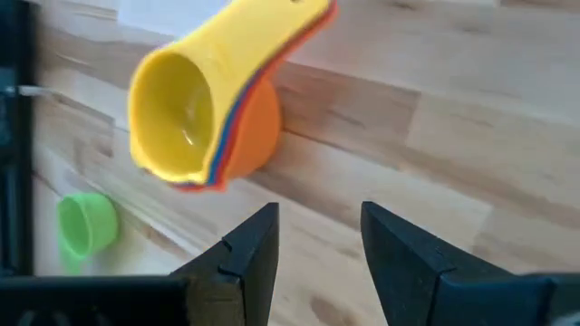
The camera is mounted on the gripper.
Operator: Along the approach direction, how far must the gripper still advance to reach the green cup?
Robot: 14.8 centimeters
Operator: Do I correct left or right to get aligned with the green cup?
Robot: Left
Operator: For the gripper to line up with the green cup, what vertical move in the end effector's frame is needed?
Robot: Down: 8.7 centimeters
